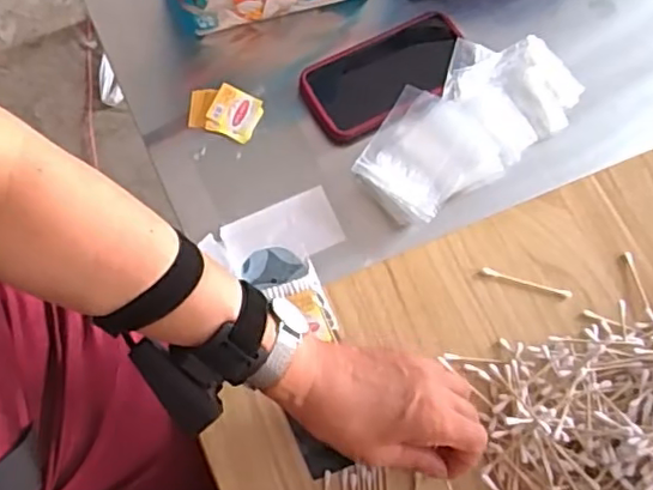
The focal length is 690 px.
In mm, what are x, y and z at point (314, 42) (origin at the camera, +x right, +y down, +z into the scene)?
(-14, -220, 745)

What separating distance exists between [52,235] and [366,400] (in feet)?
0.711

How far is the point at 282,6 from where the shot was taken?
68.0cm

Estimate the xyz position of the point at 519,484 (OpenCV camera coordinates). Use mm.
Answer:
(138, 172, 516)

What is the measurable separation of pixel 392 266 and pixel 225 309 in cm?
19.7

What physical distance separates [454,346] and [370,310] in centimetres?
7.1

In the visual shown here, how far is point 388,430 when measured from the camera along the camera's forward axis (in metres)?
0.444

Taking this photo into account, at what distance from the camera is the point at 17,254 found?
0.365 metres

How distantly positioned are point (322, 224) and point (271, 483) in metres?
0.240

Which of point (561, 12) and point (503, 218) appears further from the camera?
point (561, 12)

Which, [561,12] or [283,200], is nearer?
[283,200]

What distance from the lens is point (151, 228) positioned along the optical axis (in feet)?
1.273

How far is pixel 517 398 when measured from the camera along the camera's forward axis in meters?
0.531

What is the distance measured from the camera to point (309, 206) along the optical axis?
0.650 m

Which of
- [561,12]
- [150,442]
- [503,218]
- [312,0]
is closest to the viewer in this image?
[150,442]

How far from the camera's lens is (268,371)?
42.4 centimetres

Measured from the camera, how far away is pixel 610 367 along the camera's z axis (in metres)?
0.553

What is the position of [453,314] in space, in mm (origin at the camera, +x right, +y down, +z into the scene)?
(101, 56, 567)

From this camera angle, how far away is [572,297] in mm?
583

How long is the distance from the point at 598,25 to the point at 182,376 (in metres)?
0.589

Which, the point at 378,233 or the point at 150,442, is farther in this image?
the point at 378,233

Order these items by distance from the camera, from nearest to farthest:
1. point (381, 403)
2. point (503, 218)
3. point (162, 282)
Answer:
point (162, 282) < point (381, 403) < point (503, 218)

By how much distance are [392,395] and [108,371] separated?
21.0cm
